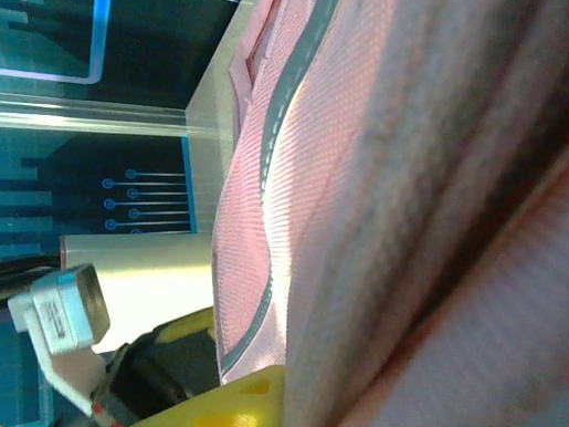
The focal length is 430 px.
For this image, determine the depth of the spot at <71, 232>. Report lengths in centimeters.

About 72.2 cm

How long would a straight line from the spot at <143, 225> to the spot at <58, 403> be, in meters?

About 0.301 m

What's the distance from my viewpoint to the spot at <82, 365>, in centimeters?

About 24.2 cm

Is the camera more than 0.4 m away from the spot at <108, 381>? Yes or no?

No

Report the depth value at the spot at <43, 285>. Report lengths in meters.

About 0.236 m

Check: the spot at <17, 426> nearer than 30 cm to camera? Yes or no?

No

